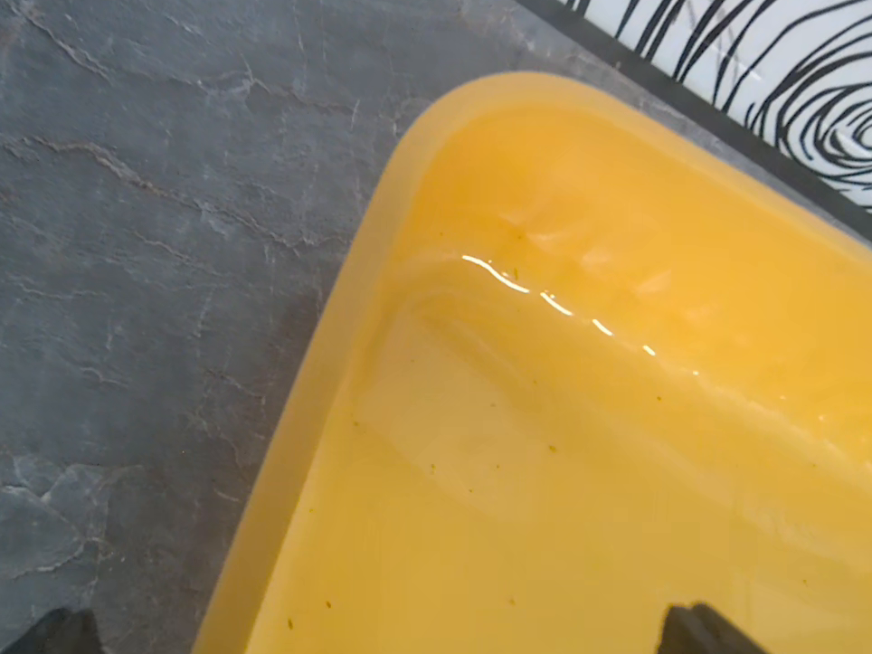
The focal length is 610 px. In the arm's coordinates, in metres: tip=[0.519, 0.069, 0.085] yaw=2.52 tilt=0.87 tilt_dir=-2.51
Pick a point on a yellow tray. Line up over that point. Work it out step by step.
Yellow tray: pixel (631, 398)
Going straight down, the gripper lands at: (284, 588)
Gap right in the image ≈ 0.121 m
Gap up in the image ≈ 0.052 m
Image right, in the arm's axes = (cos(yaw), sin(yaw)) = (cos(2.52), sin(2.52)) = (-0.813, 0.582)
Image up, in the arm's axes = (-sin(yaw), cos(yaw)) = (-0.582, -0.813)
Move = gap right × image right + gap up × image up = 0.121 × (-0.813, 0.582) + 0.052 × (-0.582, -0.813) = (-0.129, 0.028) m
Target = tip + move = (0.519, 0.069) + (-0.129, 0.028) = (0.390, 0.097) m
Distance to move = √((-0.129)² + 0.028²) = 0.132 m
Already lined up (within 0.02 m)? 0.132 ≥ 0.02, so no
